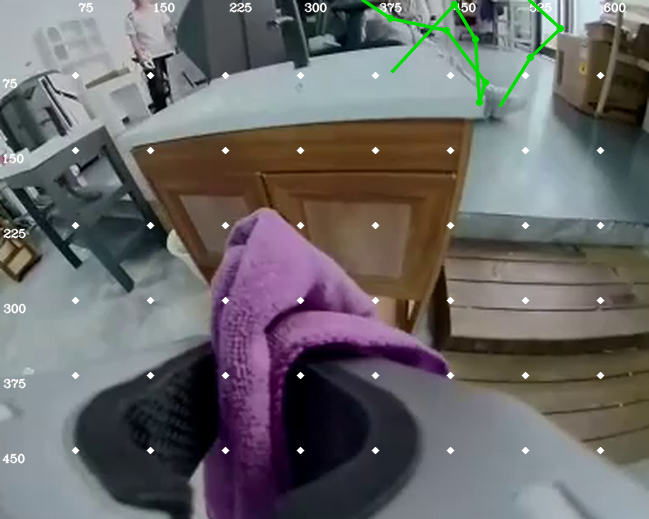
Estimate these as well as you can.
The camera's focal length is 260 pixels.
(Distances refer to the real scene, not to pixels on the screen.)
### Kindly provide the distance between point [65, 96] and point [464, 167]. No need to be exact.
Point [464, 167] lies at a distance from point [65, 96] of about 3132 mm.

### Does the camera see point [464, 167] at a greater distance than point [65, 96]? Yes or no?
no

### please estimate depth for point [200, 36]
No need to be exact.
Relative to the camera, point [200, 36] sits at a depth of 585 mm.

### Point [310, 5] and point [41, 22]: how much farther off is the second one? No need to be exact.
Point [41, 22] sits deeper in the scene than point [310, 5], by 174 mm.

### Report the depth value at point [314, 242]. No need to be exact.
Point [314, 242] is at a depth of 487 mm.

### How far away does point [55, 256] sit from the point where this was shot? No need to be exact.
From the look of it, point [55, 256] is 1317 mm from the camera.

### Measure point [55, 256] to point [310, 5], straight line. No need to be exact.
The 3D distance between point [55, 256] and point [310, 5] comes to 2472 mm.

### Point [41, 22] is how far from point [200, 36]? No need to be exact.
The real-world distance between point [200, 36] and point [41, 22] is approximately 3857 mm.

